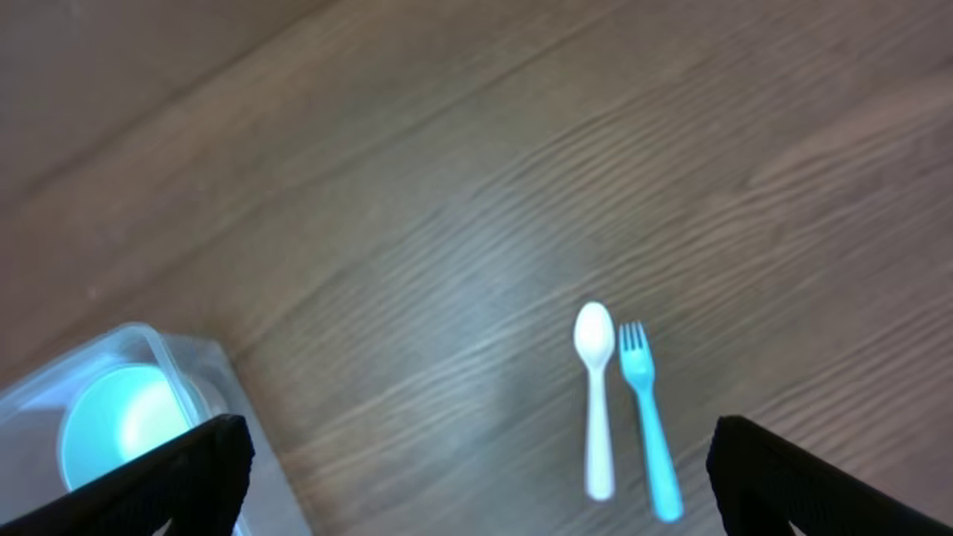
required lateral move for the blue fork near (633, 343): right
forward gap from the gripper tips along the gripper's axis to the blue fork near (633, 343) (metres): 0.272
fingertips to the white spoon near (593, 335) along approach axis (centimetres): 27.3
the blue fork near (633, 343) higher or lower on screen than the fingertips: higher
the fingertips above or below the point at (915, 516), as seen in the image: above
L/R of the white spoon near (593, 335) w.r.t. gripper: right
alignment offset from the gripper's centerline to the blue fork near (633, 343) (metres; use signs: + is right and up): 0.134, -0.156
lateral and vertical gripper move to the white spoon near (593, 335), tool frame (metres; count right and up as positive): 0.100, -0.150
